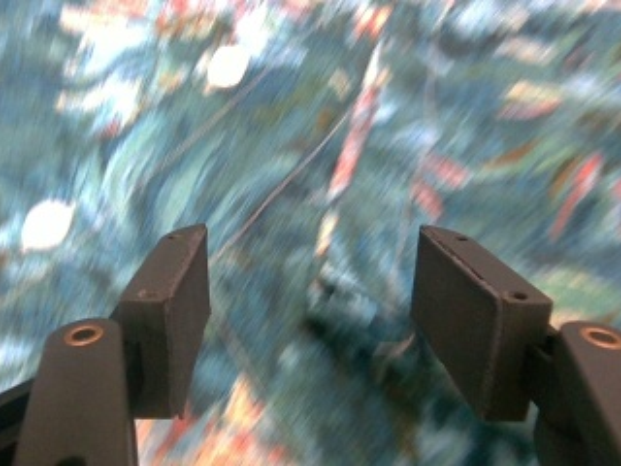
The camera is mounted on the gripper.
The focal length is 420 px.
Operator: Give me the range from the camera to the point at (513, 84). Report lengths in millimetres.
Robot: 168 mm.
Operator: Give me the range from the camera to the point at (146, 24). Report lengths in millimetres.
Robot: 161 mm.
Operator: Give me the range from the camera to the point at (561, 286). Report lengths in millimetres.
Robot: 127 mm.
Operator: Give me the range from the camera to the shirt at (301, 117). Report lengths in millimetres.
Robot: 151 mm.
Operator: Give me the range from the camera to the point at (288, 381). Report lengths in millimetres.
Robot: 122 mm.
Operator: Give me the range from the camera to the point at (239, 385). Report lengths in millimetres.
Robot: 121 mm.
